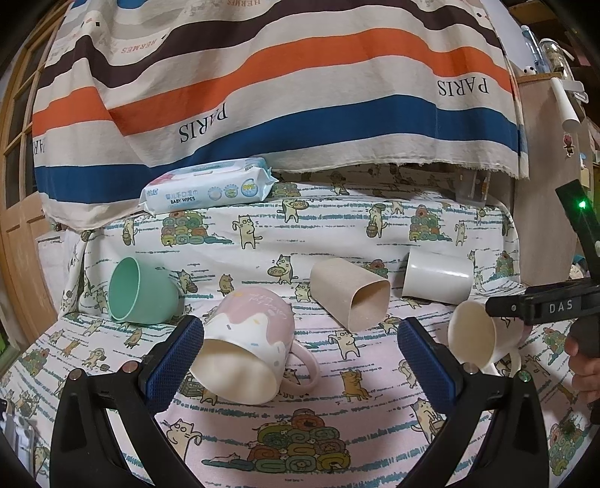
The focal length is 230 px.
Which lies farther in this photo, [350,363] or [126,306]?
[126,306]

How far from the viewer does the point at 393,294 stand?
35.8 cm

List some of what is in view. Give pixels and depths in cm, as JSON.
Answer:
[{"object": "beige square cup", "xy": [350, 295], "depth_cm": 25.2}, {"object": "striped hanging cloth", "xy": [281, 82], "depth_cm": 30.6}, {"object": "green cup", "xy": [141, 291], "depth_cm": 23.6}, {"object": "white tumbler", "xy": [436, 276], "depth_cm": 29.7}]

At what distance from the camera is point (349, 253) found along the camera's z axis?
35.4 centimetres

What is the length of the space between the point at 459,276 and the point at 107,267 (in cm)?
57.9

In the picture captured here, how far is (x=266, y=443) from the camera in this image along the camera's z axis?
0.13 metres

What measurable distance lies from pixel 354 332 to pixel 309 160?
281 millimetres

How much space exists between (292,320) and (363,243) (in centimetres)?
18.7

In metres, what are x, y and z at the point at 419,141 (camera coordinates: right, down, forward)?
(0.185, -0.167, 0.289)

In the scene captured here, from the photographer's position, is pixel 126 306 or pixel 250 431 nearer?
pixel 250 431

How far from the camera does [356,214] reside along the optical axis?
33.7cm

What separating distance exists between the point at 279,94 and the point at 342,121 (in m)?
0.11

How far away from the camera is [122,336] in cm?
24.0

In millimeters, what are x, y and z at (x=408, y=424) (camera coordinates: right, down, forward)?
(93, 146, 136)

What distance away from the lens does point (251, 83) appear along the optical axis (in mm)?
311

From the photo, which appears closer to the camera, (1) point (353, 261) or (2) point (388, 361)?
(2) point (388, 361)

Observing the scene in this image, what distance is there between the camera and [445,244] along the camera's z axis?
0.37 m

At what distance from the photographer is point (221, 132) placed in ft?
1.17
